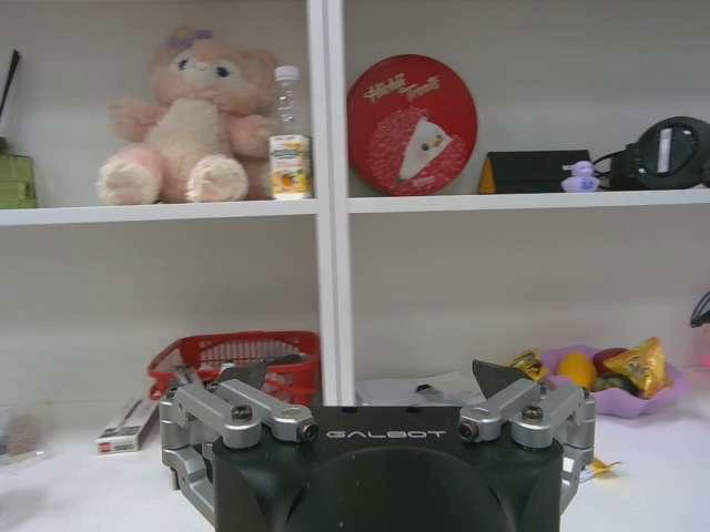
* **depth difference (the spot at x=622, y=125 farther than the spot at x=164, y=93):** 128 millimeters.
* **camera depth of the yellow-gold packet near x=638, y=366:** 664 millimeters.
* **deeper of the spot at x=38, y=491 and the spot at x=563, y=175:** The spot at x=563, y=175.
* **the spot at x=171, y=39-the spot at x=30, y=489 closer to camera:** The spot at x=30, y=489.
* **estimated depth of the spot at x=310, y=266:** 771 millimeters.
